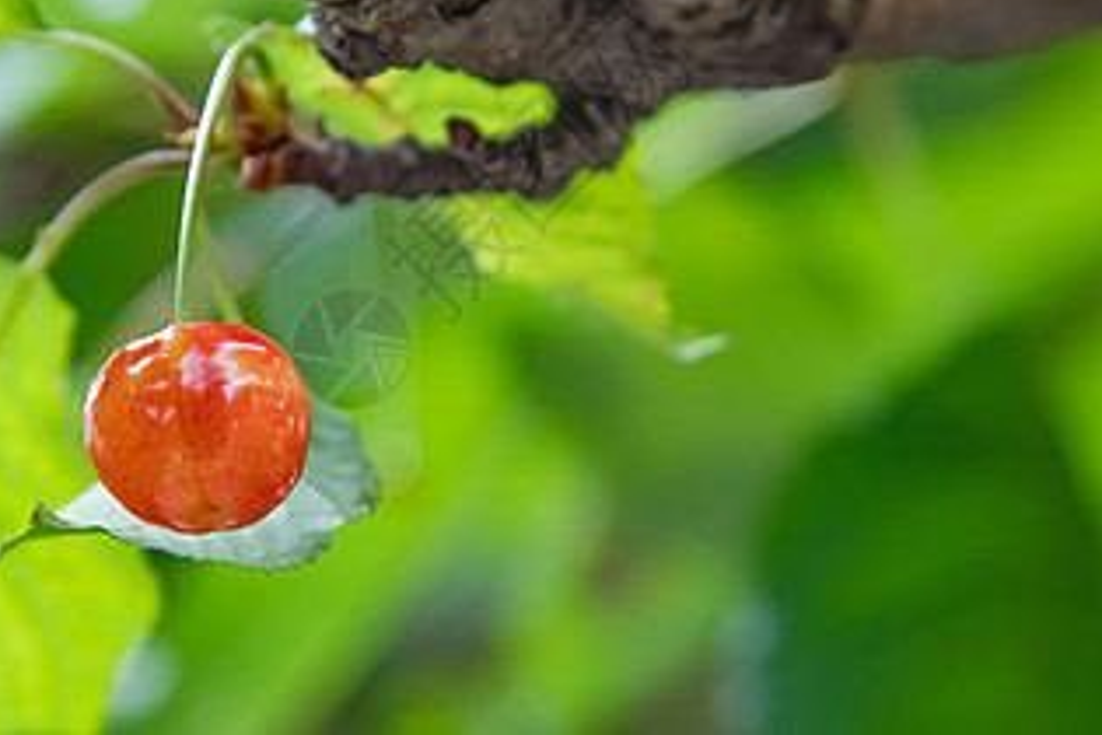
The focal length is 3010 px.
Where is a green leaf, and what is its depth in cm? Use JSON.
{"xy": [484, 225], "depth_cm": 31.7}
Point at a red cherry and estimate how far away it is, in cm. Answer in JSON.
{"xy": [197, 428], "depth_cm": 24.1}
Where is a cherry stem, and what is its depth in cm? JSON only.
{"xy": [204, 159], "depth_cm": 26.6}
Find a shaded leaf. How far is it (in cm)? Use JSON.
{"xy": [260, 540], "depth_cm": 25.2}
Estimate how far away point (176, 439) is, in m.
0.242
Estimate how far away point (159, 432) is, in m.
0.242
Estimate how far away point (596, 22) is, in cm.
28.8
